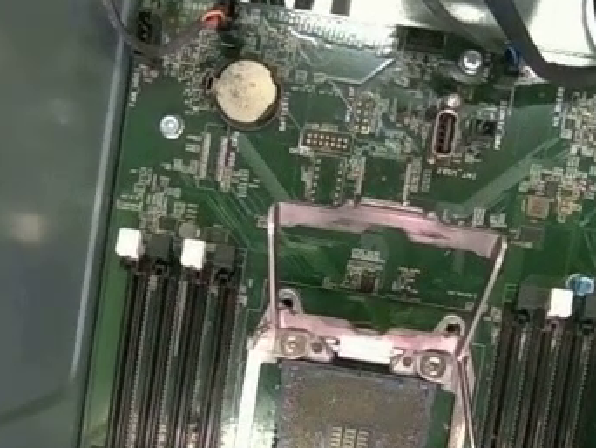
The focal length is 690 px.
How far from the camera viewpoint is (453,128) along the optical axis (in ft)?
0.717

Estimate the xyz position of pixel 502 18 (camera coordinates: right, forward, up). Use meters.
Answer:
(0.056, 0.189, 0.056)

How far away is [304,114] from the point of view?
9.20 inches

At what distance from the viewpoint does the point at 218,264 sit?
21.5 cm

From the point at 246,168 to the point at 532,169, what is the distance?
0.095 metres

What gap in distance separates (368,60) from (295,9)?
1.17 inches

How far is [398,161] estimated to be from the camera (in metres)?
0.230

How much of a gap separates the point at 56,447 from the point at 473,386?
138 millimetres

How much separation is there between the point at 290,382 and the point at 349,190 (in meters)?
0.067

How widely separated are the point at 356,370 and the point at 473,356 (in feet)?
0.129

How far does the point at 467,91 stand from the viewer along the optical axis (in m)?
0.229

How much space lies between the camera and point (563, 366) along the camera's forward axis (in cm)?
21.7

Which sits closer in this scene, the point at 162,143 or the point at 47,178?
the point at 47,178

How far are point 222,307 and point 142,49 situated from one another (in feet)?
0.277

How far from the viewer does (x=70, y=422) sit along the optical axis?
0.231 m

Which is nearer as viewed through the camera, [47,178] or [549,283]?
[47,178]

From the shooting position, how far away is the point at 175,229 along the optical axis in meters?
0.236

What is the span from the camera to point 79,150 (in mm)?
214

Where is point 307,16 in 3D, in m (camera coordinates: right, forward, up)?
(0.004, 0.235, 0.068)

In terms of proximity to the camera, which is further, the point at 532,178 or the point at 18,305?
the point at 532,178

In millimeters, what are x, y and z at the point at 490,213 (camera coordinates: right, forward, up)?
(64, 226, 3)
